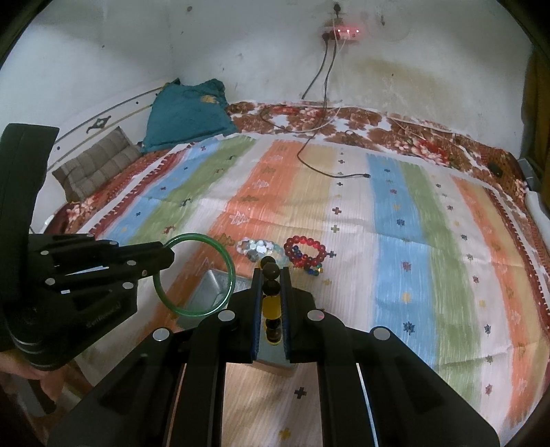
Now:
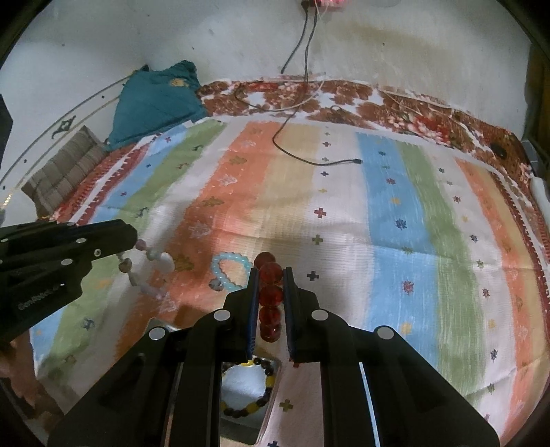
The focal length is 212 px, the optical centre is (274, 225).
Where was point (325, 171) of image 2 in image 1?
[340, 182]
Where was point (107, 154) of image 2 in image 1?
[142, 155]
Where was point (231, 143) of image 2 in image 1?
[262, 156]
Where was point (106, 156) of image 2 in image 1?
[140, 157]
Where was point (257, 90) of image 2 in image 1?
[281, 113]
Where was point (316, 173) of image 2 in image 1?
[333, 183]
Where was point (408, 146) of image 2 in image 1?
[410, 166]
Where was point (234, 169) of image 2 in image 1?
[265, 176]
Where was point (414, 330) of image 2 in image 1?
[413, 300]
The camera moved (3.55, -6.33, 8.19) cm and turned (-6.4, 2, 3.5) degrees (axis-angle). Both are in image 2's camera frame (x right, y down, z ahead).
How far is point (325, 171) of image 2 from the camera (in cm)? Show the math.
Same point in image 1: (340, 182)
Lens distortion: small
With the camera's turn undone = (340, 182) rotated by (6.4, -2, -3.5) degrees = (330, 153)
Parallax in y = 153 - 171 = -18 px
Pixels from centre = 153 - 225 = -72 px
Depth = (focal length * move down - pixels from centre * move ahead) / parallax = (212 * (-6.33) - (-72) * 8.19) / (-18) = (-1341.96 - (-589.68)) / (-18) = -752.28 / (-18) = 41.8 cm
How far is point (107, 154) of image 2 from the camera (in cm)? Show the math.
Same point in image 1: (142, 155)
Lens distortion: too large to triangulate
Depth by eye ≈ 56.4 cm
